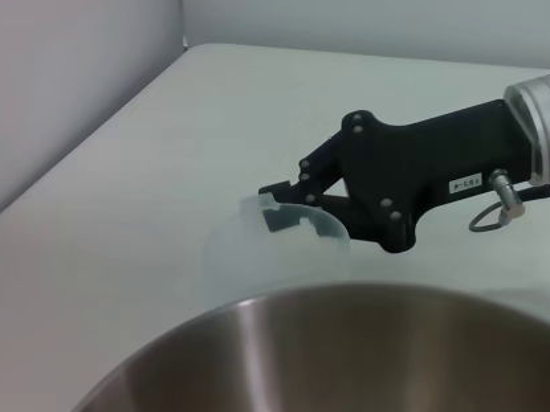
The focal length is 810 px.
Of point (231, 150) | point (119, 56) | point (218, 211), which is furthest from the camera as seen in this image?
point (119, 56)

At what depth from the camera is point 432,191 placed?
394 millimetres

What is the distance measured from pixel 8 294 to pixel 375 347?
0.255m

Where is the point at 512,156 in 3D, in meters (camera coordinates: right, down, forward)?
(0.115, -0.024, 0.387)

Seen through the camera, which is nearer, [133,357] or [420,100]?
[133,357]

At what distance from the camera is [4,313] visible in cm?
48.2

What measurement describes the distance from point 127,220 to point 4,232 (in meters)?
0.080

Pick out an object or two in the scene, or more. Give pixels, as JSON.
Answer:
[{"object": "cup", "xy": [267, 247]}]

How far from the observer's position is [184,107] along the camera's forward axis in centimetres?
71.4

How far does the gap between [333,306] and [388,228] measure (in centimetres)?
7.0

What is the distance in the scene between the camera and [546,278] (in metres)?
0.485

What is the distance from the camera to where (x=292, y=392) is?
0.340 meters

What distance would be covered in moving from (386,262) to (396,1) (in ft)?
1.236

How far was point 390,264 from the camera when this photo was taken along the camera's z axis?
19.84 inches

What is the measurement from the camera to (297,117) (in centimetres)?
69.0

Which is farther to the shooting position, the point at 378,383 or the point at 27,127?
the point at 27,127

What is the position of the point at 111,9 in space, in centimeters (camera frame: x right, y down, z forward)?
(-14.0, -17.0, 71.1)

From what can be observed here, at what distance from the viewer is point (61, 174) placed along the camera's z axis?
2.032 ft
